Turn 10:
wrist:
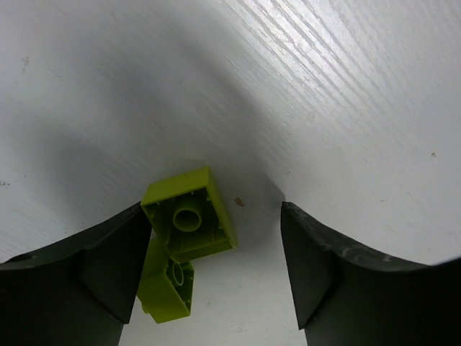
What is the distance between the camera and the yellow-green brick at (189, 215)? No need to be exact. 5 in.
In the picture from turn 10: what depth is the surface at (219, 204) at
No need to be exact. 5 in.
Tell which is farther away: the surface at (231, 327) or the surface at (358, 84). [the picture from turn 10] The surface at (231, 327).
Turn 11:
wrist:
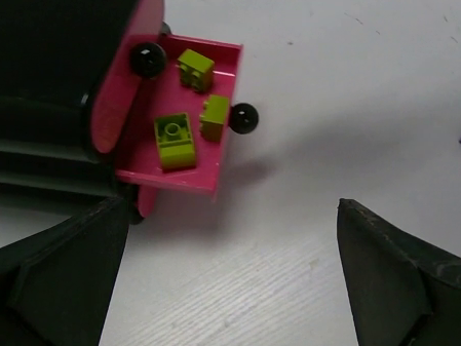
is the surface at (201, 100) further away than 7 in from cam Yes.
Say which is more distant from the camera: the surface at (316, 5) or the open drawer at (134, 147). The surface at (316, 5).
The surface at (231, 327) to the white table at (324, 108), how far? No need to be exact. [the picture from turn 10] 6 in.
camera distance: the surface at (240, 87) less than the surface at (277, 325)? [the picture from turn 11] No.
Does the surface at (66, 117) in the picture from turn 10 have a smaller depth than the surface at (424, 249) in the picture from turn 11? No.
